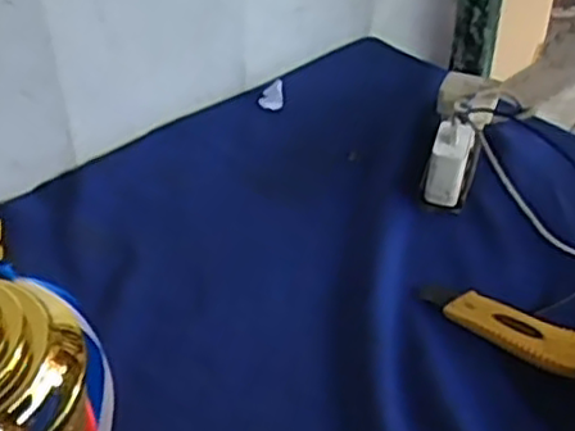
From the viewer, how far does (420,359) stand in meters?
0.602

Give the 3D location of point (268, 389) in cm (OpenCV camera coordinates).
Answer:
(-1.4, 12.6, 59.0)

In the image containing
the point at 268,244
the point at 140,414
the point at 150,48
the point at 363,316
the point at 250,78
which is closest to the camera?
the point at 140,414

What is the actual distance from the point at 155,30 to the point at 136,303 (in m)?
0.277

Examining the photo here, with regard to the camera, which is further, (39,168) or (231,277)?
(39,168)

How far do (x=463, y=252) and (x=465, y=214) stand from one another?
1.52 inches

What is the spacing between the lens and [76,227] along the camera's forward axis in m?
0.711

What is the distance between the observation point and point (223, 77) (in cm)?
86.1

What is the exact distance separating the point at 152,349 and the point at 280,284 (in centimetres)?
12.2

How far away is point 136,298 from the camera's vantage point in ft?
2.169

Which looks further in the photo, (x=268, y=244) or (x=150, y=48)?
(x=150, y=48)

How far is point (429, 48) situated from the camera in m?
1.026

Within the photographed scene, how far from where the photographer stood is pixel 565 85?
64.94 inches

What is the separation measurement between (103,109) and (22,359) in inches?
19.43

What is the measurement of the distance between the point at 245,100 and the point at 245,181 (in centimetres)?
12.9

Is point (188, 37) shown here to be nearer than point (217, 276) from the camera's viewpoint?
No

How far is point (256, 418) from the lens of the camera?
0.570 meters

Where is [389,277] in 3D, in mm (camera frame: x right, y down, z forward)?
(84, 51, 672)

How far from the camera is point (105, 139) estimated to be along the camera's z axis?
2.564ft

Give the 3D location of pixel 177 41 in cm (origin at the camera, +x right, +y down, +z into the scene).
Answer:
(-10.8, -17.0, 80.4)

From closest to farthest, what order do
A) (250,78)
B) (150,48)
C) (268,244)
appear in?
(268,244) < (150,48) < (250,78)

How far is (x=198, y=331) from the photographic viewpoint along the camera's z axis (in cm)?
63.9

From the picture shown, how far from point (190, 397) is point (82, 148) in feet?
0.978
